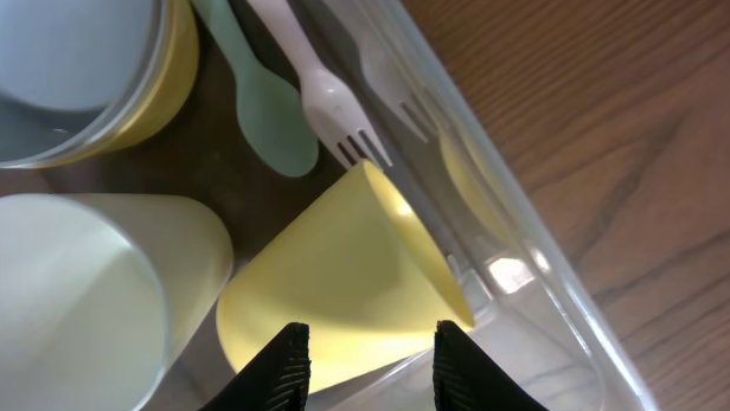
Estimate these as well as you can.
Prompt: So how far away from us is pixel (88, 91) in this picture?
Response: 17.1 cm.

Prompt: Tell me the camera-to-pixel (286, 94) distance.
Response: 18.2 cm.

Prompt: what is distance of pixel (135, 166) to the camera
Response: 19.5 cm.

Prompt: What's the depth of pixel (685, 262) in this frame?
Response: 19.1 cm.

